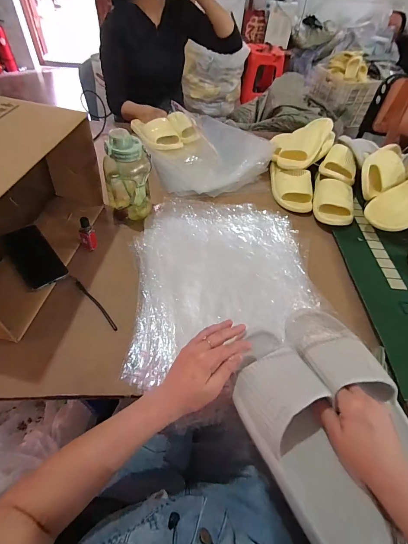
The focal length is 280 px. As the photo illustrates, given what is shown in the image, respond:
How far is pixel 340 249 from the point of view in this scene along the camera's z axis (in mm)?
725

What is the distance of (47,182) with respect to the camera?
2.172 feet

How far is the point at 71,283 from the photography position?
57.8 cm

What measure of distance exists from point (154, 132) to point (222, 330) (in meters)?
0.74

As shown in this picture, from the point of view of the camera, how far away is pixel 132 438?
37.3 cm

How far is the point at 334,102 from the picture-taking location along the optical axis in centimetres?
235.0

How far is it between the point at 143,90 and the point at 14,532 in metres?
1.24

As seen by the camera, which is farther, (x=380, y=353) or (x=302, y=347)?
(x=380, y=353)

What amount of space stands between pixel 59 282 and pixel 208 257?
0.32m

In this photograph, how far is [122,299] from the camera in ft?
1.88

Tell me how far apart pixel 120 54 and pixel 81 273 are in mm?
866

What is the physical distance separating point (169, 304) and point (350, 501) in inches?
14.65

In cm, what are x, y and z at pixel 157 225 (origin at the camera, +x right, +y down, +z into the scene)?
(-11.0, -11.3, 66.2)

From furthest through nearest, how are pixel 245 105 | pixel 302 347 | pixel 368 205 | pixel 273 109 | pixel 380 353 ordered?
pixel 245 105
pixel 273 109
pixel 368 205
pixel 380 353
pixel 302 347

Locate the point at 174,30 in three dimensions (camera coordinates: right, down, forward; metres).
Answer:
(-0.107, -0.887, 0.976)

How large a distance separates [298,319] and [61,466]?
0.39 meters

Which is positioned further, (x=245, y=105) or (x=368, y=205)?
(x=245, y=105)

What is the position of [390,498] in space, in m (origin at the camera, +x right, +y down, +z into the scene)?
(0.206, 0.249, 0.334)

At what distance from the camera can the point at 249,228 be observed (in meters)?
0.69

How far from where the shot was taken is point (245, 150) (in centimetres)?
88.4

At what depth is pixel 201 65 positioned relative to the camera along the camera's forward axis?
2.18m

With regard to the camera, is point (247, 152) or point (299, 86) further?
point (299, 86)

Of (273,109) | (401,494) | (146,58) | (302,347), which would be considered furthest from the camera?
(273,109)
